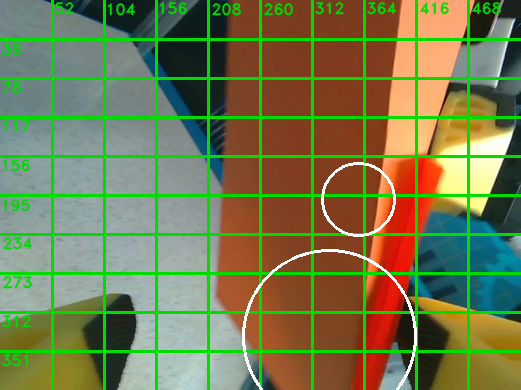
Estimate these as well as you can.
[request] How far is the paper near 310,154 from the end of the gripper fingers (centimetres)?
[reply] about 4.7 centimetres
